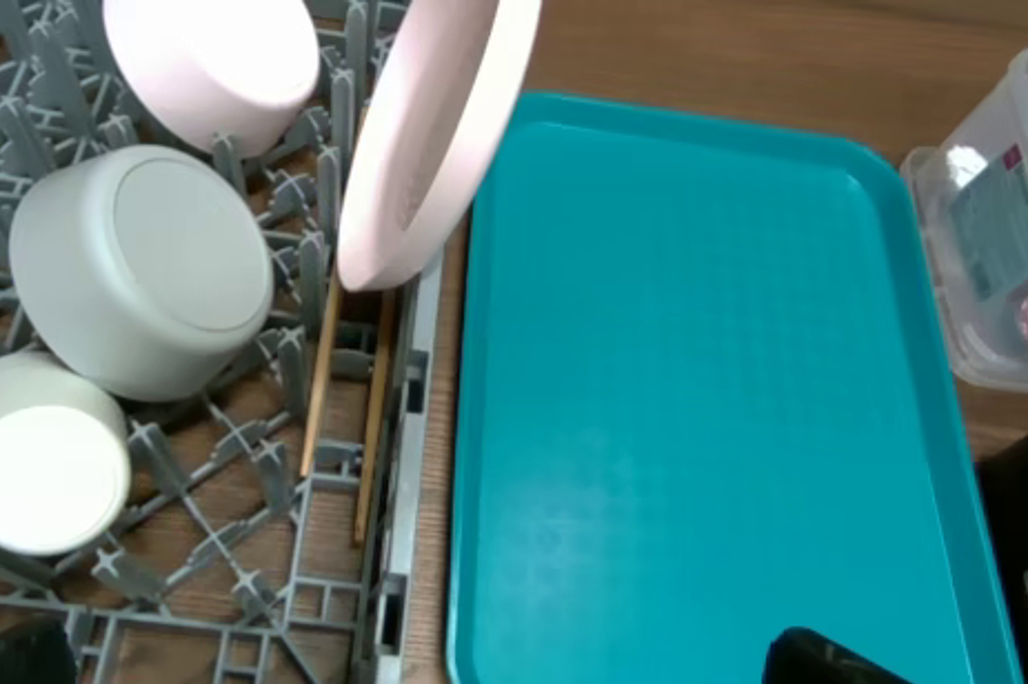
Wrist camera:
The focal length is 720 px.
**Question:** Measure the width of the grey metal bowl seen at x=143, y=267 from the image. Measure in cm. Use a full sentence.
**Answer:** The physical width of the grey metal bowl seen at x=143, y=267 comes out to 10.5 cm.

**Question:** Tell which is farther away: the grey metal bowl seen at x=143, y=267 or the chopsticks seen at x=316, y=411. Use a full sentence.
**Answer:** Of the pair the grey metal bowl seen at x=143, y=267 and the chopsticks seen at x=316, y=411, the one farther out is the chopsticks.

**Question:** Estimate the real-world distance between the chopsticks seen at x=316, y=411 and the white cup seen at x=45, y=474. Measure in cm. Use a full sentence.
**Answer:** Measured in 3D, the distance from the chopsticks seen at x=316, y=411 to the white cup seen at x=45, y=474 is 14.5 cm.

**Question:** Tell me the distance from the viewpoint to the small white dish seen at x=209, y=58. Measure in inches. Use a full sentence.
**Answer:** The camera sees the small white dish seen at x=209, y=58 at a depth of 13.9 in.

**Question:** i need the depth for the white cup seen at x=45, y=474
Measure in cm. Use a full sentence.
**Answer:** In camera coordinates, the white cup seen at x=45, y=474 has a depth of 25.7 cm.

